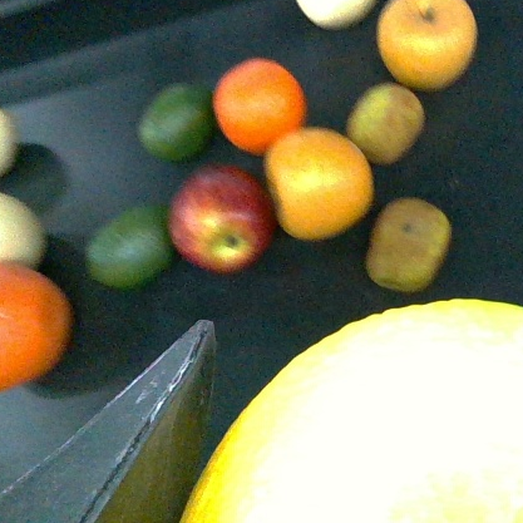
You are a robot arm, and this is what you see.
> Can you tell how far the lemon at (x=440, y=410) is from the camera?
It's 68 millimetres away.
> In the real world, how wide is the red apple at (x=222, y=222)?
79 millimetres wide.
> Compute the norm of the vector from the lemon at (x=440, y=410) to the red apple at (x=222, y=222).
Approximately 309 millimetres.
> Depth reading at the red apple at (x=222, y=222)?
The camera is 361 millimetres from the red apple at (x=222, y=222).
